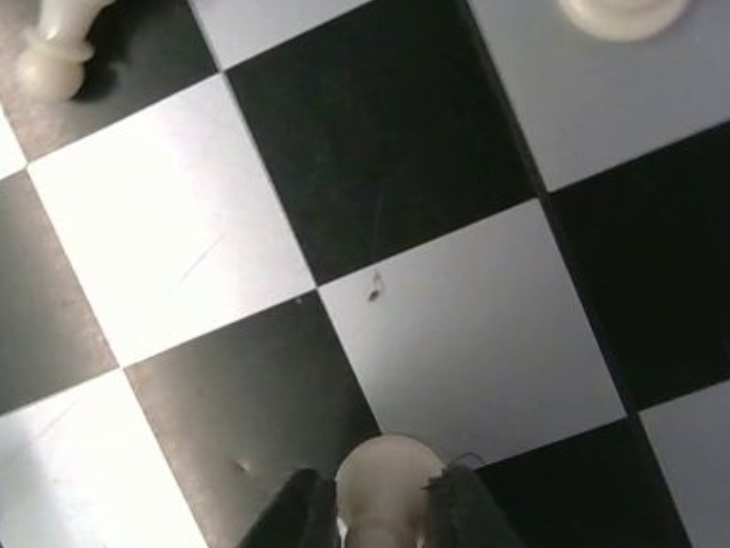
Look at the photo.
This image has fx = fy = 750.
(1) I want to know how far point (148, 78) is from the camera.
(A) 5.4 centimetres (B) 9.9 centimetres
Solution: B
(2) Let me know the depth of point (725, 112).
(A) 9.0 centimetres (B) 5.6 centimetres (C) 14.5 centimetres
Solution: A
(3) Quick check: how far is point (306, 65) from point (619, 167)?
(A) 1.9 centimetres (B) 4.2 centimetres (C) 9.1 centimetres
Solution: B
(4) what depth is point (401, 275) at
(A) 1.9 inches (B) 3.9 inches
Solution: B
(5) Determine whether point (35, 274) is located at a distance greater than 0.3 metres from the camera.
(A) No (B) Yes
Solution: A
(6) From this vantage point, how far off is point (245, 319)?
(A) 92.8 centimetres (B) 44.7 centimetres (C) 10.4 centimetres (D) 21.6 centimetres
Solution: C
